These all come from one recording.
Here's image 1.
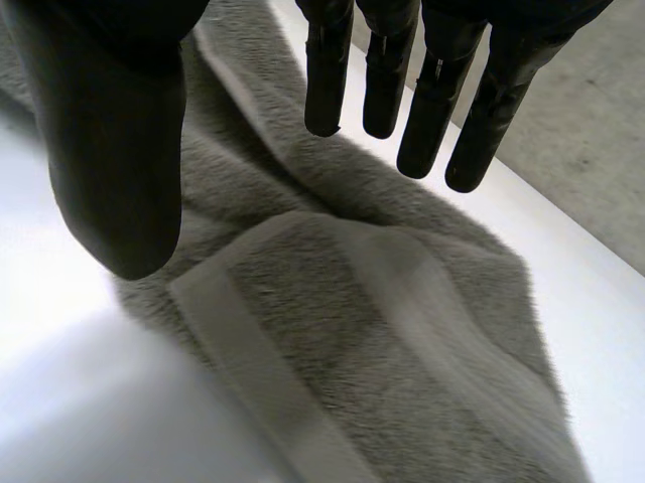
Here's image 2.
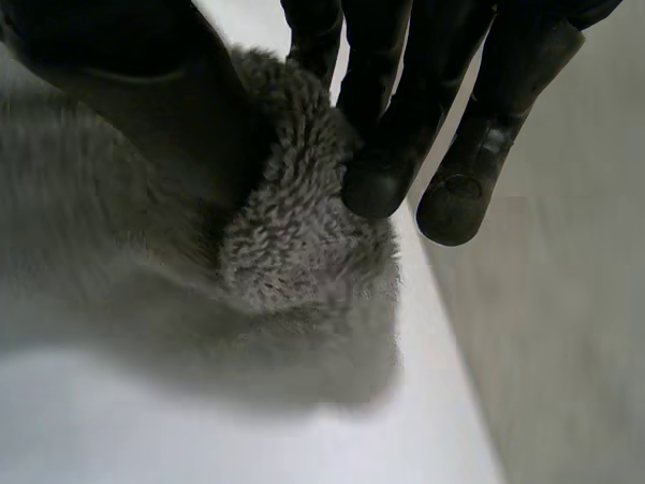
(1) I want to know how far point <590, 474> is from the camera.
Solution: Approx. 21.3 in.
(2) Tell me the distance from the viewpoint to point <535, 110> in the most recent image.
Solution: Approx. 22.7 in.
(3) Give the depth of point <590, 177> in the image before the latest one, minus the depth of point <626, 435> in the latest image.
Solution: 3.8 in.
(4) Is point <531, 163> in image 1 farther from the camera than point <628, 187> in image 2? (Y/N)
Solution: Y.
